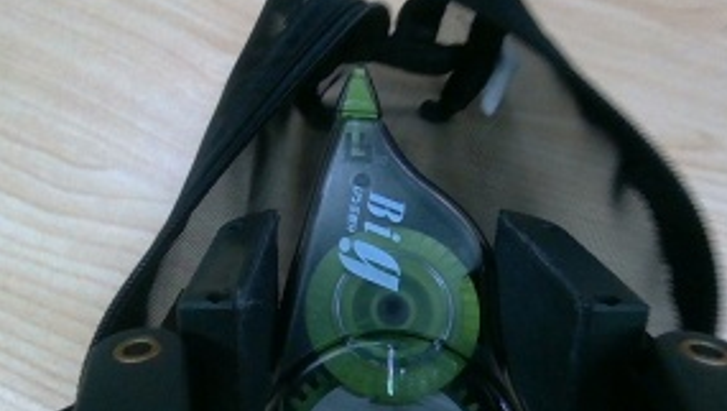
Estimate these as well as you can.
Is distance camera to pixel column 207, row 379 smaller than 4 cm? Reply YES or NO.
NO
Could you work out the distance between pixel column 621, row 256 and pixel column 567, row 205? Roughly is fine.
2 cm
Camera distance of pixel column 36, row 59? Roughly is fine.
21 cm
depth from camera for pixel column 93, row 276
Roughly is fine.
17 cm
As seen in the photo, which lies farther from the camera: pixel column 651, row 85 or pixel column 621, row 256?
pixel column 651, row 85
